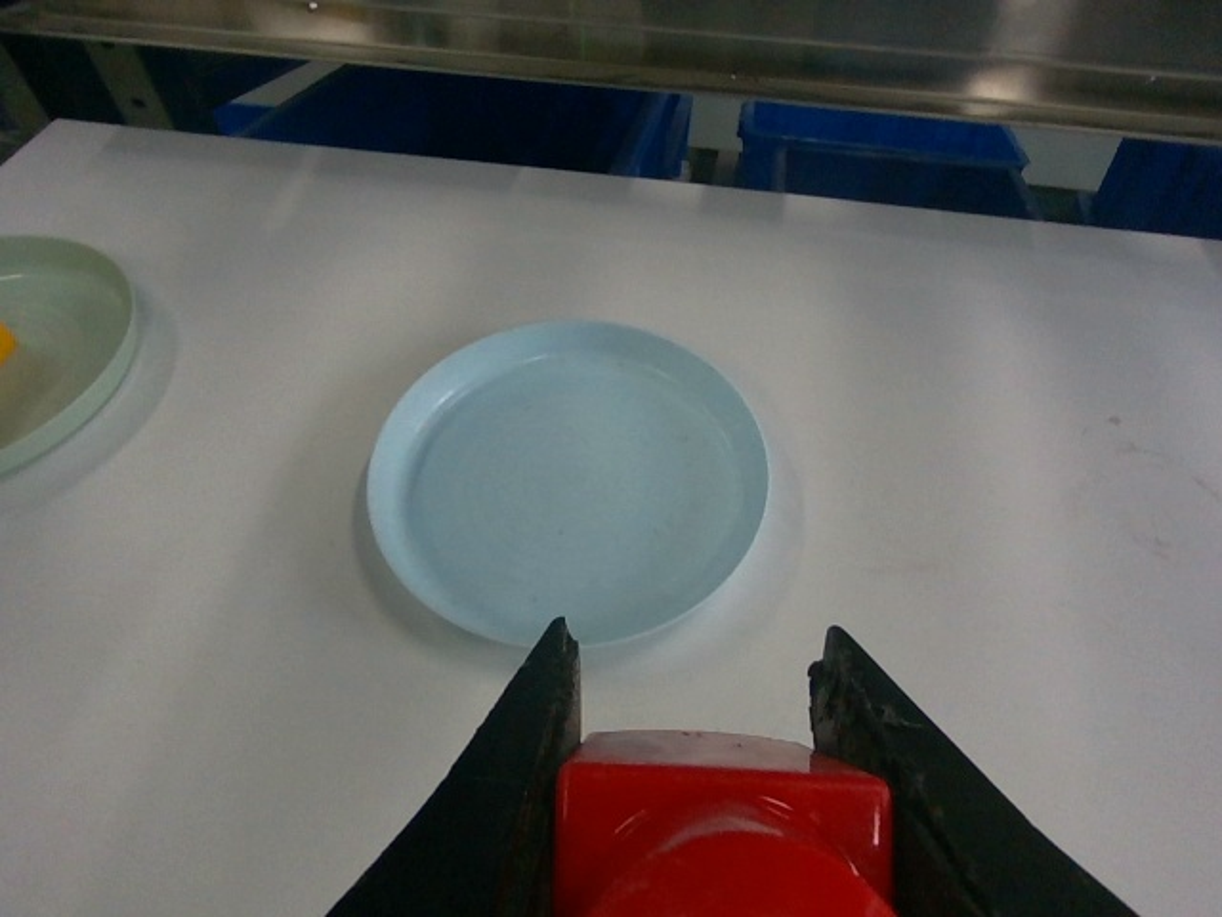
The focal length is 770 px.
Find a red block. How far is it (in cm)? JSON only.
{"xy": [676, 822], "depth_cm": 7.3}
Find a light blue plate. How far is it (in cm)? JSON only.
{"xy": [569, 469], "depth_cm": 37.1}
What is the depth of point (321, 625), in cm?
32.4
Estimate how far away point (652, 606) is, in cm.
32.6
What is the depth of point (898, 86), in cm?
43.2
